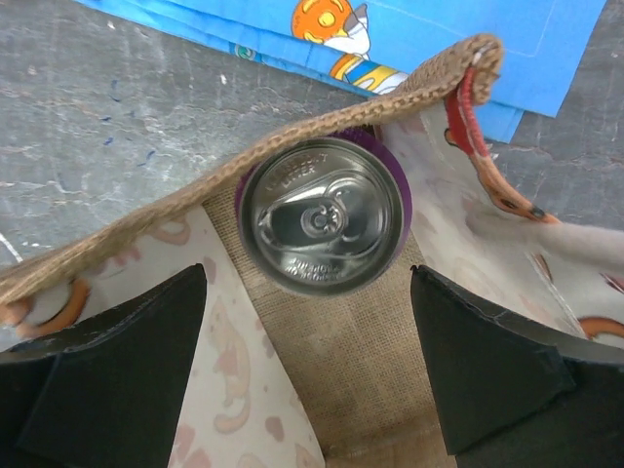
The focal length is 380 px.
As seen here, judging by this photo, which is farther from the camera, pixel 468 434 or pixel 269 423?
pixel 269 423

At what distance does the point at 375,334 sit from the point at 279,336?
6.5 cm

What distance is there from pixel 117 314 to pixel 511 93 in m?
0.23

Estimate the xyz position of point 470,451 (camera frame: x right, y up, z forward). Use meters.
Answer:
(0.040, -0.055, 0.096)

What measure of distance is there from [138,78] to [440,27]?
0.582ft

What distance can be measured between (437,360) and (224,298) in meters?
0.14

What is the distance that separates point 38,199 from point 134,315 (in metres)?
0.21

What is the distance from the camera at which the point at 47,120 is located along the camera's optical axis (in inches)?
9.32

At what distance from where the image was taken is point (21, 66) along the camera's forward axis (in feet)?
0.76

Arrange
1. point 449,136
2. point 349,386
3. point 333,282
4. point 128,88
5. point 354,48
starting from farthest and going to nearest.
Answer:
point 349,386, point 128,88, point 354,48, point 333,282, point 449,136

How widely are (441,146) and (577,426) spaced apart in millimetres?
67

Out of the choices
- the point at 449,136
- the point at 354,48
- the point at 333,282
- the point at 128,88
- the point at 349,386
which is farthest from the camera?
the point at 349,386

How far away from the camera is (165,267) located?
166 mm

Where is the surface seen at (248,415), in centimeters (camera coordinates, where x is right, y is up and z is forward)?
(-3.4, -9.7, 20.4)

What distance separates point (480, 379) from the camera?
9.0cm

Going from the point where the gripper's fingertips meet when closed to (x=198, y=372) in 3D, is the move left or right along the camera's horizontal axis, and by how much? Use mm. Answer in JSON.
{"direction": "left", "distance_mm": 52}

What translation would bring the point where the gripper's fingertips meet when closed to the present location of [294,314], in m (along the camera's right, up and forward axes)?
(-0.010, -0.036, 0.104)

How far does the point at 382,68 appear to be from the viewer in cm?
21.3

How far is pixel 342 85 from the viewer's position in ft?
0.73

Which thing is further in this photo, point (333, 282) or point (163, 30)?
point (163, 30)

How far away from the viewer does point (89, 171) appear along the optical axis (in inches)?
9.56

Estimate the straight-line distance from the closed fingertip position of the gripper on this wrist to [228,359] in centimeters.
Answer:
8.6

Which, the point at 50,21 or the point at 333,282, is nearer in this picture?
the point at 333,282

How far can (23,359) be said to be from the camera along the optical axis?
2.48 inches

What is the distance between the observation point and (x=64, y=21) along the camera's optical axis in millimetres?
223

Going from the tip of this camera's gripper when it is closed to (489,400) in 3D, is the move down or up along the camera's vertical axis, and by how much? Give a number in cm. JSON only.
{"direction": "down", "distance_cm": 2.0}

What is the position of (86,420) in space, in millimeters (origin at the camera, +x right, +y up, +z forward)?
(-43, -35, 71)
